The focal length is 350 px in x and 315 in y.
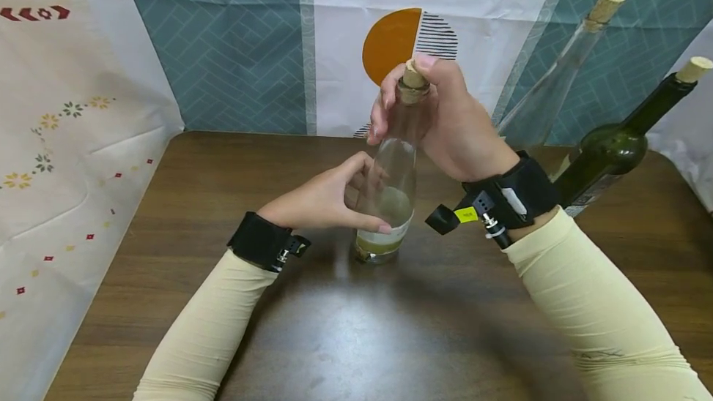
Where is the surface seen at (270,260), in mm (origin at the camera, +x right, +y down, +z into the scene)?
(-99, 77, 393)

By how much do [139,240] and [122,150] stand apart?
9.29 inches

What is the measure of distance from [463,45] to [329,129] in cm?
28.1

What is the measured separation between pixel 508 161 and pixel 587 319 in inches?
6.73

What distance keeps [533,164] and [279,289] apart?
37.5 centimetres

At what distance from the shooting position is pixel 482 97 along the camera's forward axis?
61.6 centimetres

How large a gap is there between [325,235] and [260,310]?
154 mm

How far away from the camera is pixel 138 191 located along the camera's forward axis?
2.329ft

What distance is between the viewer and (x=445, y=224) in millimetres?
337

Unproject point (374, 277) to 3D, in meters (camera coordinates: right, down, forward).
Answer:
(0.027, 0.131, 0.520)

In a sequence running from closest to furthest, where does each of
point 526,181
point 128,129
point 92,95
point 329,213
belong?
point 526,181 < point 329,213 < point 92,95 < point 128,129

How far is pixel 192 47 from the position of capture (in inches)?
21.60

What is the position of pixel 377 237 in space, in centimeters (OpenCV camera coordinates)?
(2.7, 5.4, 45.4)

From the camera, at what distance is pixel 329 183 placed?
41.2 centimetres

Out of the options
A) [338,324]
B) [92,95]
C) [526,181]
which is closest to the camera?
[526,181]

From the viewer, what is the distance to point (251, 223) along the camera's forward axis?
0.389m

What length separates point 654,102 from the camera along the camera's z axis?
0.395 meters

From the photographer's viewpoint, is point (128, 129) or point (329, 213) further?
point (128, 129)

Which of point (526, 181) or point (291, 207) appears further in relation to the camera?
point (291, 207)

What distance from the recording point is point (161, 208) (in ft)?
1.862

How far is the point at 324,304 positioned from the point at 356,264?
83 millimetres

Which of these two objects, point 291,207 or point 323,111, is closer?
point 291,207

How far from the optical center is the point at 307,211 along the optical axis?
1.294 feet
